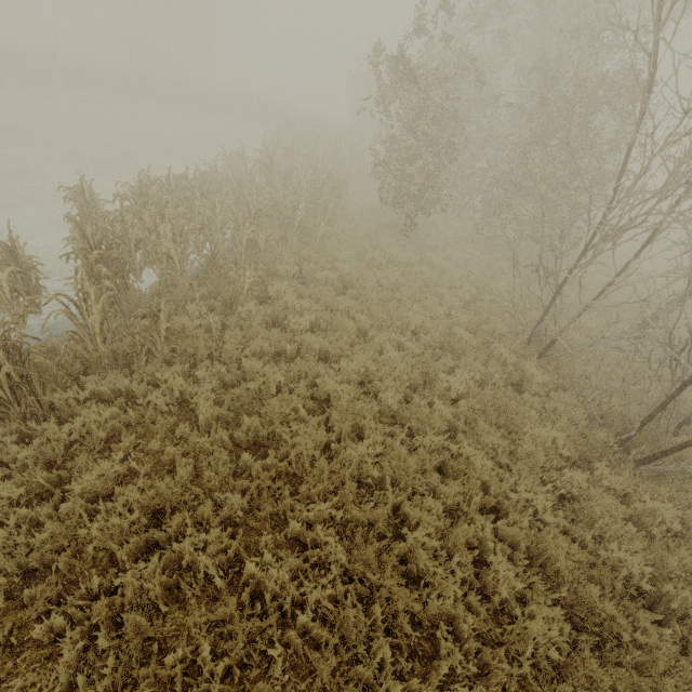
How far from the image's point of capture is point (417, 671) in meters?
3.64

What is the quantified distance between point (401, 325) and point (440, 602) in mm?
5601

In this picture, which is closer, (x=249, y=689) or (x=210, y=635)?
(x=249, y=689)

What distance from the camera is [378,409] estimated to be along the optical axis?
20.2 feet

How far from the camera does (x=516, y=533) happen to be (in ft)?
15.6

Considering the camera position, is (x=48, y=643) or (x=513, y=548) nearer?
(x=48, y=643)

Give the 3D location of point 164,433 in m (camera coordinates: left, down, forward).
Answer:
(2.76, 1.33, 5.27)

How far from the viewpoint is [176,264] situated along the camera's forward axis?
7754mm

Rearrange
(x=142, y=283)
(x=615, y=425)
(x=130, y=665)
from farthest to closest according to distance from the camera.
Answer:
(x=142, y=283) > (x=615, y=425) > (x=130, y=665)

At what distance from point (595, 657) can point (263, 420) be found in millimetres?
4922

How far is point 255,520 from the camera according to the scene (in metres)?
4.53

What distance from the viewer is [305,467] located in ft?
15.7

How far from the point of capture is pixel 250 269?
7.90m

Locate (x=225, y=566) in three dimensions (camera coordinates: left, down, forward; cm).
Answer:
(139, 253, 398)

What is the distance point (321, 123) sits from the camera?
26625 millimetres

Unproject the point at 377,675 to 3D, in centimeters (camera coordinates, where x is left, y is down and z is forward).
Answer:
(-32, 331, 348)

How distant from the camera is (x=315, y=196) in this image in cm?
1175

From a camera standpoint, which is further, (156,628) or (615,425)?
(615,425)

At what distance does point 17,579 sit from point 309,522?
9.82 ft

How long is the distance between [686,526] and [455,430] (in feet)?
11.8

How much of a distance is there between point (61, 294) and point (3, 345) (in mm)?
932

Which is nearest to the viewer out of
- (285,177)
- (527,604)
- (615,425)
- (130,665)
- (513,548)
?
(130,665)

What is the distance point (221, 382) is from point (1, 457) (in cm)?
293
